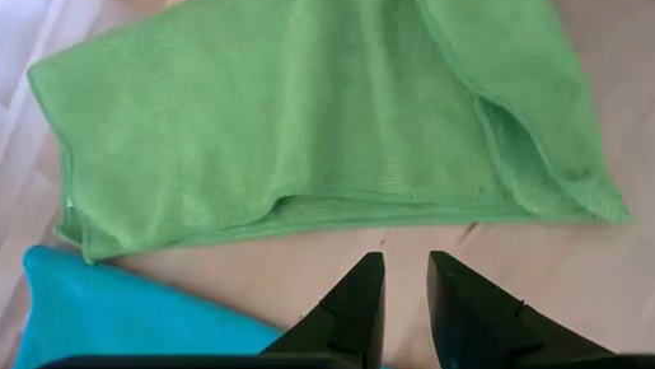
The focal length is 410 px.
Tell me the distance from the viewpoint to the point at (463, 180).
Estimated at 210 millimetres.

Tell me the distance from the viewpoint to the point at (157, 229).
Estimated at 272 millimetres.

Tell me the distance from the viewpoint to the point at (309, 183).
Estimated at 236 millimetres.

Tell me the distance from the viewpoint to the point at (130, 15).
Estimated at 296 millimetres.

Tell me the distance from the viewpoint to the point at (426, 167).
Estimated at 217 millimetres.

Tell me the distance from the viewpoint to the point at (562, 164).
Estimated at 189 millimetres.

